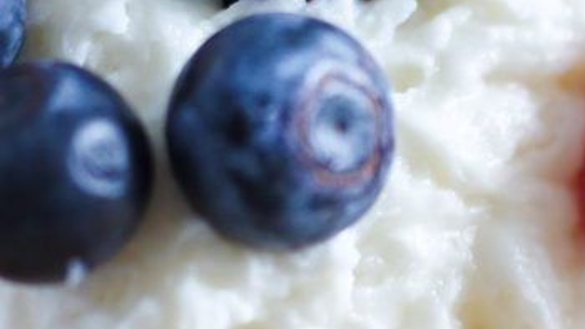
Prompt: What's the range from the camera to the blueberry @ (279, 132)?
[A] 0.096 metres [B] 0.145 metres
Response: [B]

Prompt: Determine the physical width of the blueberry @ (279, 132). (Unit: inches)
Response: 0.5 inches

